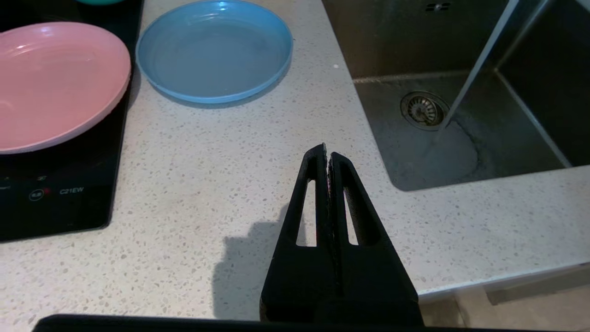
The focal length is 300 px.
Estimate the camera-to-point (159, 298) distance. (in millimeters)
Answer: 244 millimetres
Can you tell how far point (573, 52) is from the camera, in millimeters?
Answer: 582 millimetres
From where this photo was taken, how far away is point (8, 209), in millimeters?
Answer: 273 millimetres
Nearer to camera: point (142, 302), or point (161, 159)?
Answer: Point (142, 302)
